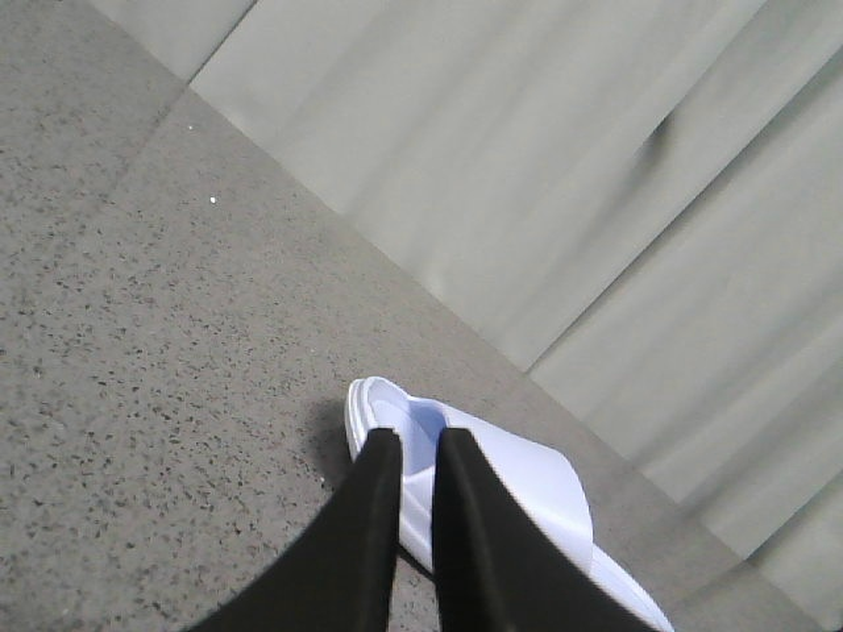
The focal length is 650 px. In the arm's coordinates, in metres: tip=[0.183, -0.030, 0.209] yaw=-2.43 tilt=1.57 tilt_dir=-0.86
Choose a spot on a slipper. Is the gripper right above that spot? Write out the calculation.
Slipper: pixel (534, 473)
Going straight down, the gripper lands: below the picture
Offset right in the picture ≈ 0.126 m
Offset up in the picture ≈ 0.167 m
Picture right, in the arm's axes = (cos(yaw), sin(yaw)) = (cos(-2.43), sin(-2.43)) = (-0.757, -0.653)
Picture up, in the arm's axes = (-sin(yaw), cos(yaw)) = (0.653, -0.757)
Move = offset right × picture right + offset up × picture up = 0.126 × (-0.757, -0.653) + 0.167 × (0.653, -0.757) = (0.014, -0.209) m
New position = tip + move = (0.183, -0.030) + (0.014, -0.209) = (0.197, -0.239) m
Length of the move = √(0.014² + (-0.209)²) = 0.209 m
Lined up (within 0.02 m)? 0.209 ≥ 0.02, so no
